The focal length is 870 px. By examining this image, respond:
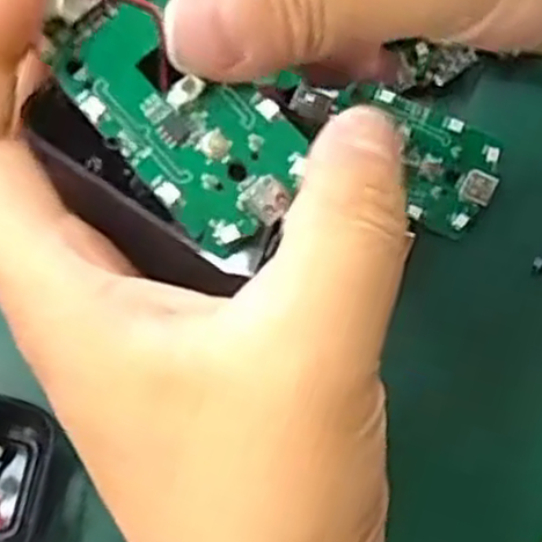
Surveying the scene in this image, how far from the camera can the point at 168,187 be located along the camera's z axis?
0.173 metres

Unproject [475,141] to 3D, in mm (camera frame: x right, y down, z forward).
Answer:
(60, -37, 260)

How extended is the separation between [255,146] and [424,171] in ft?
0.311

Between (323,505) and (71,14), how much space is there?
10.6cm

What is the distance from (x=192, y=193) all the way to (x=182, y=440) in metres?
0.054

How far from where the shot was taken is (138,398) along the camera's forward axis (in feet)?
0.479

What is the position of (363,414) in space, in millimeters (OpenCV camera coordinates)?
(15, 23, 140)

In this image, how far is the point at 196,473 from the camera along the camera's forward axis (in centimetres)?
14.0

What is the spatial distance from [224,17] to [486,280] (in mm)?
154

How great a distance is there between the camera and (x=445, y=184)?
26.1 centimetres

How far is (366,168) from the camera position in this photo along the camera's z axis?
156 mm

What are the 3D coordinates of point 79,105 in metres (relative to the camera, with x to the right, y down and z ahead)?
(-0.038, -0.032, 0.173)

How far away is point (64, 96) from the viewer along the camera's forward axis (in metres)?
0.174

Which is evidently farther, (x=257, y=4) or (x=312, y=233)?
(x=257, y=4)

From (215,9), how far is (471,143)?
0.372ft

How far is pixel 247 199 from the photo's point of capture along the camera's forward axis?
177 millimetres

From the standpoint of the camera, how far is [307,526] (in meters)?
0.138

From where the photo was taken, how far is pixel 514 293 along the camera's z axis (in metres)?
0.292

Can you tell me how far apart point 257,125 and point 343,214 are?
0.041 meters

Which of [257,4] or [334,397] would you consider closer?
[334,397]
